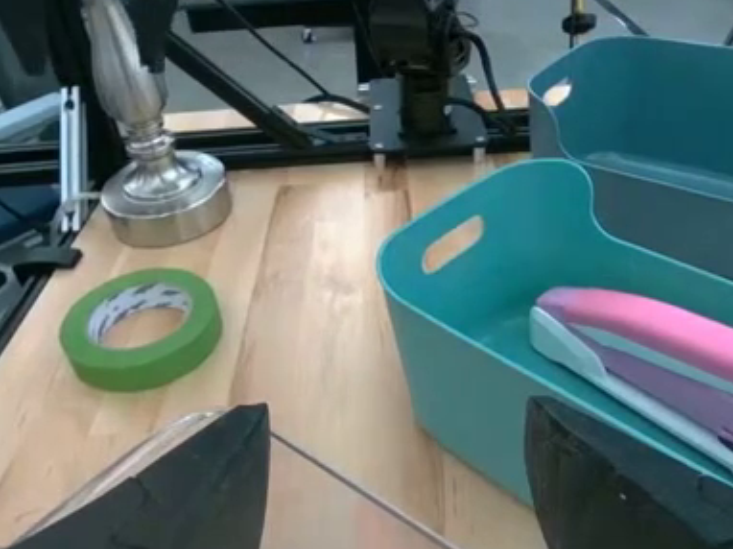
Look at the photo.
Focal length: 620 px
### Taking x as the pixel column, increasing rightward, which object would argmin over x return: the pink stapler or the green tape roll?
The green tape roll.

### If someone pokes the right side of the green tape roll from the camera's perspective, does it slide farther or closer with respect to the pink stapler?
Farther.

